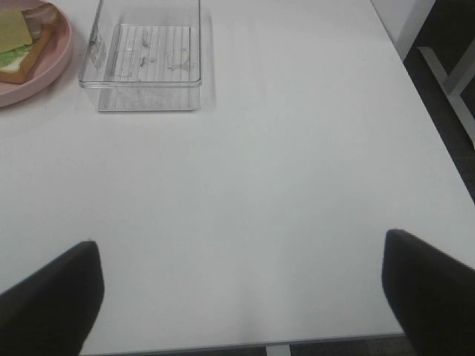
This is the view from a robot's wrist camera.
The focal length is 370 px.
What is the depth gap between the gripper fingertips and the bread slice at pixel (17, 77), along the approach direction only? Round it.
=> approx. 35cm
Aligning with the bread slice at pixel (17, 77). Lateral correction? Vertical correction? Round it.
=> left by 25cm and up by 1cm
